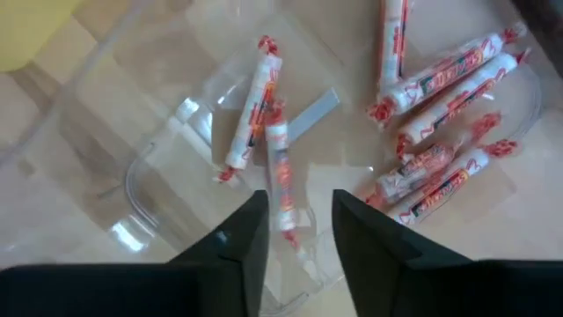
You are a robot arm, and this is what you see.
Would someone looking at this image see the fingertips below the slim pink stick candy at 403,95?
yes

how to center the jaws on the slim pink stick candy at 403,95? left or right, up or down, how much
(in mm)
right by 49 and up by 35

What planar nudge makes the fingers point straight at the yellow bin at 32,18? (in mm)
left by 148 and up by 72

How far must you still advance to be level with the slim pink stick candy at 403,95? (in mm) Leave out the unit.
43

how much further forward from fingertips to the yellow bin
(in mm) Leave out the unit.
79

